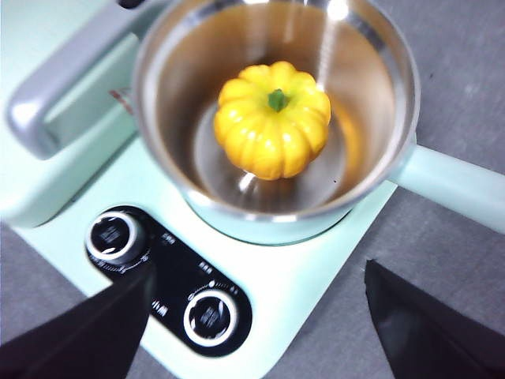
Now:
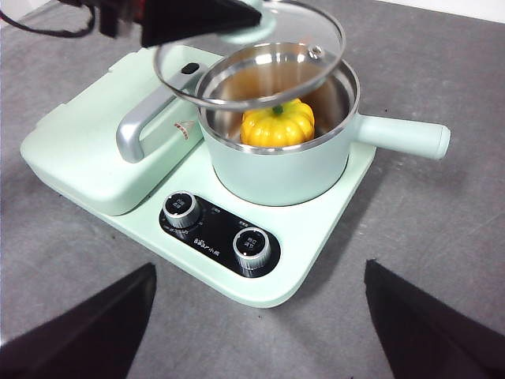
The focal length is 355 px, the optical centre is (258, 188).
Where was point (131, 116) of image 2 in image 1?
[26, 90]
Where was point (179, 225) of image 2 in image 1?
[111, 263]
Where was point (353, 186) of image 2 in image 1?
[368, 225]
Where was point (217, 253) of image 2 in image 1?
[164, 310]
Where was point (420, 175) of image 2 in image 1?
hidden
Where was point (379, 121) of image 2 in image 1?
[433, 160]
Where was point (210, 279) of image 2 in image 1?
[150, 351]
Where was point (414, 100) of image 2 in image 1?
[474, 64]
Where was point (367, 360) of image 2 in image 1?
out of view
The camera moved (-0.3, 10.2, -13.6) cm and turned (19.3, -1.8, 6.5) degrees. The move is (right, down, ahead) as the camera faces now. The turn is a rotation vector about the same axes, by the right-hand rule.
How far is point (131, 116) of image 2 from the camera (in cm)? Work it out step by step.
Match in image 1: (26, 90)
Lens distortion: small
With the camera's turn undone = (26, 90) rotated by (-19.3, 1.8, -6.5) degrees = (44, 237)
Parallax in y = 237 - 116 = 121 px
Pixels from centre = 237 - 188 = 49 px
Depth = (focal length * move down - pixels from centre * move ahead) / parallax = (355 * 10.2 - 49 * (-13.6)) / 121 = (3621 - (-666.4)) / 121 = 4287.4 / 121 = 35.4 cm
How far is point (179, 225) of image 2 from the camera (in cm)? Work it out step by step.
Match in image 1: (111, 263)
Lens distortion: small
With the camera's turn undone = (111, 263) rotated by (-19.3, 1.8, -6.5) degrees = (121, 420)
Parallax in y = 420 - 225 = 195 px
Pixels from centre = 420 - 188 = 232 px
Depth = (focal length * move down - pixels from centre * move ahead) / parallax = (355 * 10.2 - 232 * (-13.6)) / 195 = (3621 - (-3155.2)) / 195 = 6776.2 / 195 = 34.7 cm
